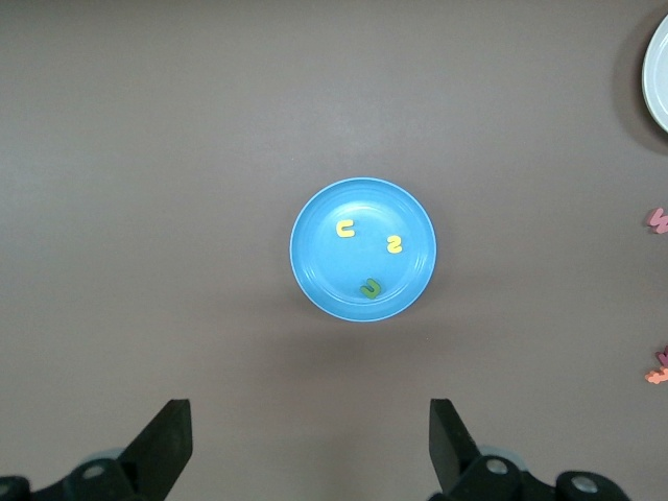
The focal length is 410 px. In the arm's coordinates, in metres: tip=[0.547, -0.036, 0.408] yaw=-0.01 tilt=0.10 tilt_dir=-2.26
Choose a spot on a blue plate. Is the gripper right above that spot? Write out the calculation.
Blue plate: pixel (362, 240)
Where the gripper would land: (348, 251)
Offset right in the image ≈ 0.020 m
Offset up in the image ≈ 0.014 m
Image right, in the arm's axes = (cos(yaw), sin(yaw)) = (cos(-0.01), sin(-0.01)) = (1.000, -0.010)
Image up, in the arm's axes = (-sin(yaw), cos(yaw)) = (0.010, 1.000)
Move = offset right · image right + offset up · image up = 0.020 · (1.000, -0.010) + 0.014 · (0.010, 1.000) = (0.020, 0.014) m
Target = tip + move = (0.547, -0.036) + (0.020, 0.014) = (0.567, -0.022) m
Length of the move = √(0.020² + 0.014²) = 0.024 m
Lined up (within 0.02 m)? 0.024 ≥ 0.02, so no
